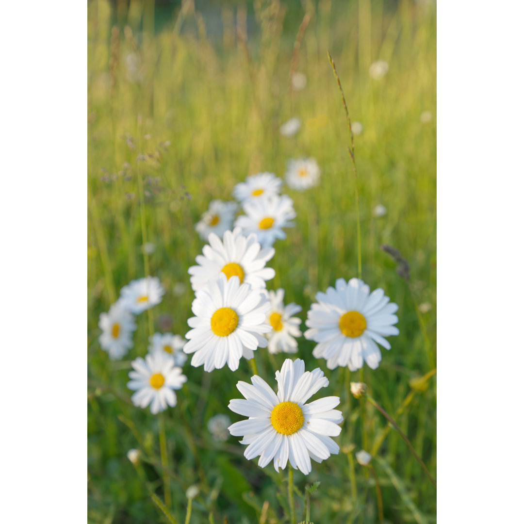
* **the thin stem @ column 403, row 438 width estimate (mm):** 2
* **estimated width of the daisy flower @ column 287, row 419 (mm):** 48
* **the yellow disc floret @ column 287, row 417 width (real) (mm):** 14
* **the daisy flower @ column 287, row 419 to the thin stem @ column 403, row 438 straight line (mm):** 76
